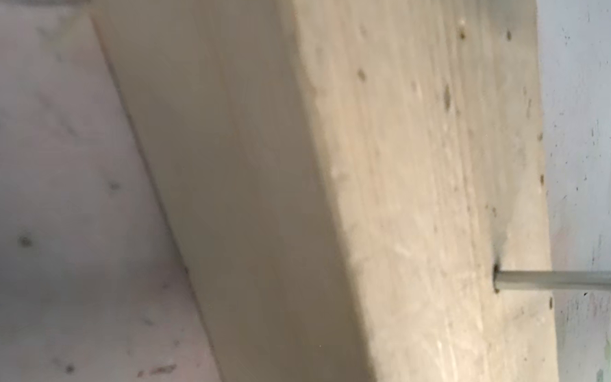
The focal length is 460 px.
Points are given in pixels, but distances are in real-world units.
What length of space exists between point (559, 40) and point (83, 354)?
0.255 metres

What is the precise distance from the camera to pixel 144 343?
0.082 m

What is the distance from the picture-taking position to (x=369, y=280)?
6.2cm

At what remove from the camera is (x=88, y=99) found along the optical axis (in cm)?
8.1

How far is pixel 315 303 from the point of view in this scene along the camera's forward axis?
6.6cm

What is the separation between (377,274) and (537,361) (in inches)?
2.82

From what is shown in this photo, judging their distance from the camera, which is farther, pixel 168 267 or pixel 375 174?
pixel 168 267

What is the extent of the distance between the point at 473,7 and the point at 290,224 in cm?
5.4

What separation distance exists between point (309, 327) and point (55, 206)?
39 millimetres

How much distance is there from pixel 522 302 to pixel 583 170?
0.713ft

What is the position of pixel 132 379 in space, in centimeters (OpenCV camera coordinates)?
(-2.7, 2.9, 8.0)

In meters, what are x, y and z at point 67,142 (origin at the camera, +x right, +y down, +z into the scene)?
(-0.032, -0.005, 0.078)

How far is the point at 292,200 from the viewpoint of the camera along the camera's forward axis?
6.4 cm

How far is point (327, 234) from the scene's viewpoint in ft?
0.201

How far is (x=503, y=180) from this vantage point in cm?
9.5

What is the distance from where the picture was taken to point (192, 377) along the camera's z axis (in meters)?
0.086

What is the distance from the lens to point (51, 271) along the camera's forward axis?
0.246 feet

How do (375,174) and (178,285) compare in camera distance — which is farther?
(178,285)

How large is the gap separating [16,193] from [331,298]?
0.144ft

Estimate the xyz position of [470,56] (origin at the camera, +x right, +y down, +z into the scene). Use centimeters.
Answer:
(3.1, -2.3, 8.7)
